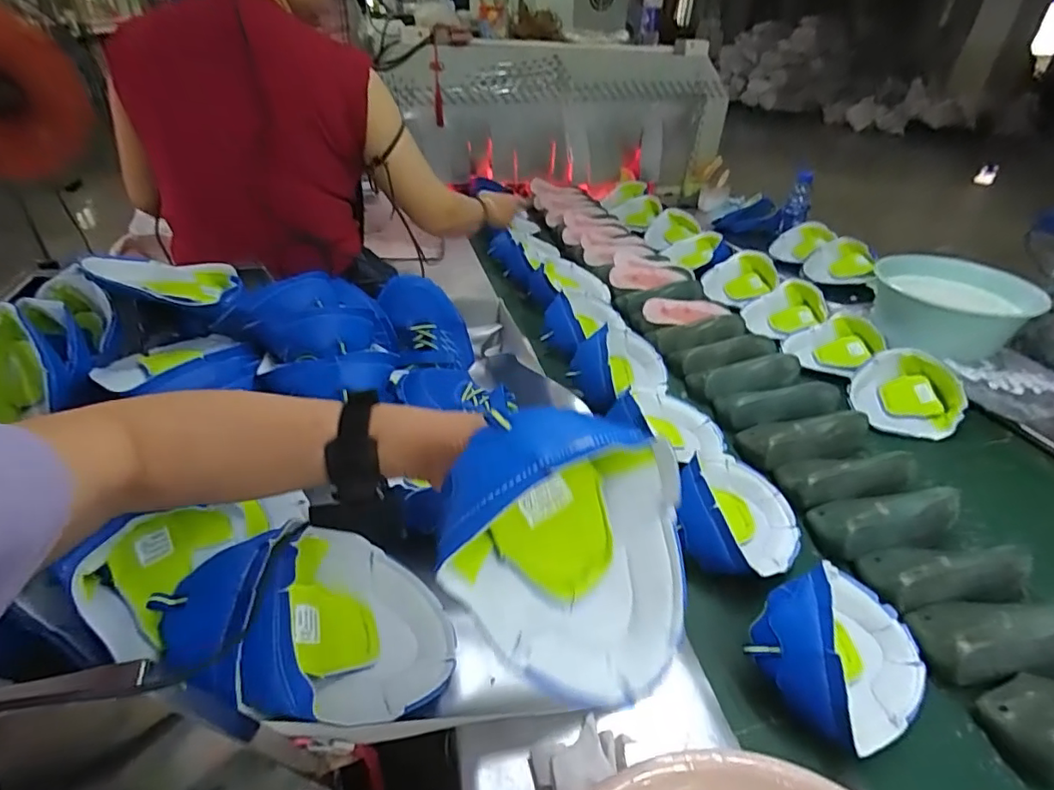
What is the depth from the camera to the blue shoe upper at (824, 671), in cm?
56.8
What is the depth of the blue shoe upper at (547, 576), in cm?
38.6
